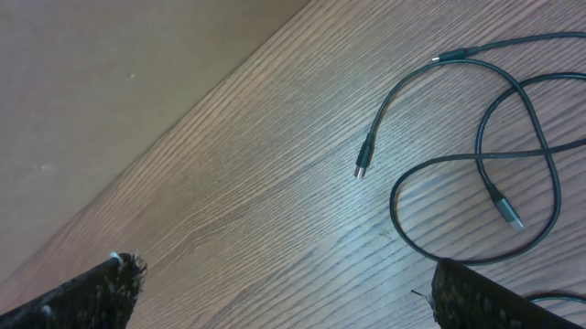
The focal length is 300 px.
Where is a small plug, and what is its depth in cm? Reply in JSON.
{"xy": [363, 161], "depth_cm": 32.8}
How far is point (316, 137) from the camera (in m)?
0.35
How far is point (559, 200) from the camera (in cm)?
25.7
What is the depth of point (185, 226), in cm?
43.0
